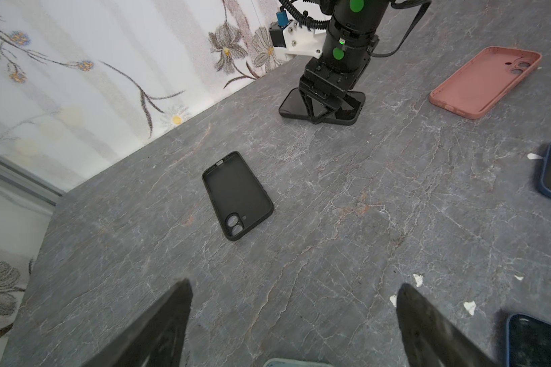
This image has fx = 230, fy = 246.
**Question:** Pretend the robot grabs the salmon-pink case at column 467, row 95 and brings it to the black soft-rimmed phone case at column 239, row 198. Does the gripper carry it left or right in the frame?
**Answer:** left

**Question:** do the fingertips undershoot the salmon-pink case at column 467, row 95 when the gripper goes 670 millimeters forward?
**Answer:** no

